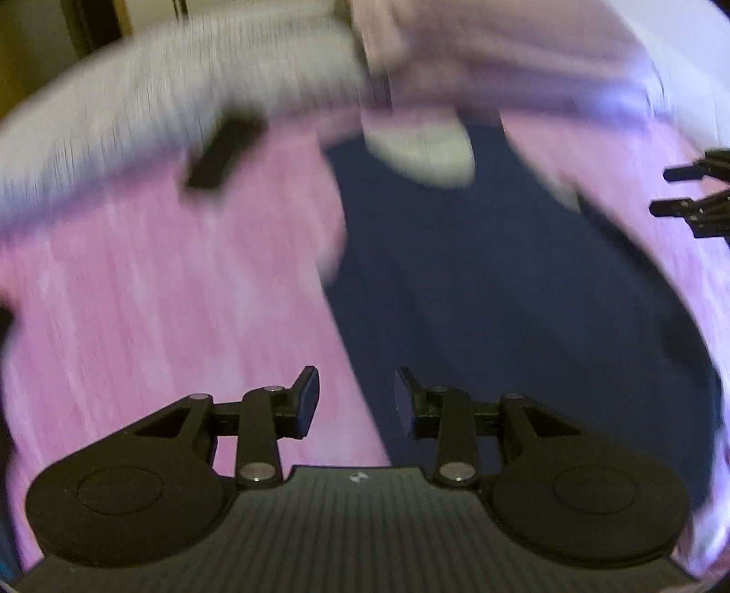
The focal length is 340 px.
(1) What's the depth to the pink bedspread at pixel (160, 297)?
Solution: The camera sees the pink bedspread at pixel (160, 297) at a depth of 33 centimetres.
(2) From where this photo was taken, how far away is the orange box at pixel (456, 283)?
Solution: I don't see the orange box anywhere in the frame.
